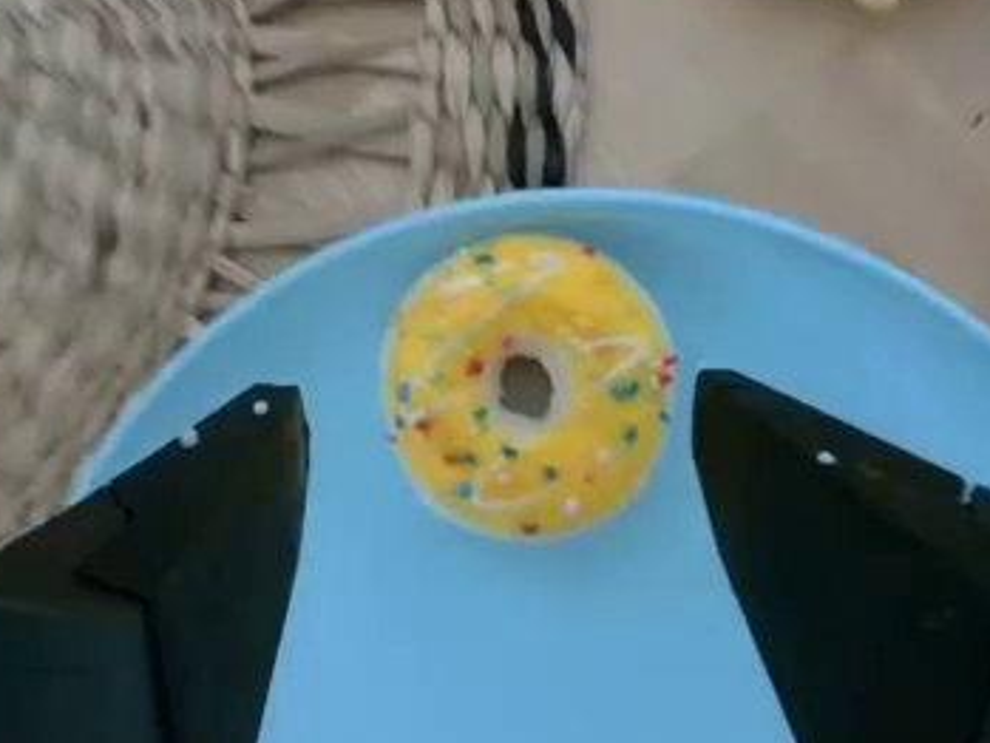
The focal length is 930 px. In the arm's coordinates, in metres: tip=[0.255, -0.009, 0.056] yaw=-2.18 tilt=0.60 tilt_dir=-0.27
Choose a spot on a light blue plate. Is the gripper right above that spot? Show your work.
Light blue plate: pixel (477, 645)
Where the gripper would land: (538, 423)
Error right in the picture ≈ -0.012 m
Error up in the picture ≈ -0.035 m
Picture right, in the arm's axes = (cos(yaw), sin(yaw)) = (cos(-2.18), sin(-2.18)) = (-0.572, -0.820)
Picture up, in the arm's axes = (-sin(yaw), cos(yaw)) = (0.820, -0.572)
Move = error right × picture right + error up × picture up = -0.012 × (-0.572, -0.820) + (-0.035) × (0.820, -0.572) = (-0.022, 0.030) m
Target = tip + move = (0.255, -0.009) + (-0.022, 0.030) = (0.233, 0.021) m
Distance to move = √((-0.022)² + 0.030²) = 0.037 m
Lined up (within 0.02 m)? 0.037 ≥ 0.02, so no
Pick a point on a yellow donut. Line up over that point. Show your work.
Yellow donut: pixel (529, 319)
Where the gripper would land: (538, 423)
Error right in the picture ≈ -0.001 m
Error up in the picture ≈ 0.015 m
Picture right, in the arm's axes = (cos(yaw), sin(yaw)) = (cos(-2.18), sin(-2.18)) = (-0.572, -0.820)
Picture up, in the arm's axes = (-sin(yaw), cos(yaw)) = (0.820, -0.572)
Move = error right × picture right + error up × picture up = -0.001 × (-0.572, -0.820) + 0.015 × (0.820, -0.572) = (0.013, -0.008) m
Target = tip + move = (0.255, -0.009) + (0.013, -0.008) = (0.268, -0.017) m
Distance to move = √(0.013² + (-0.008)²) = 0.015 m
Lined up before the move (within 0.02 m)? 0.015 < 0.02, so yes
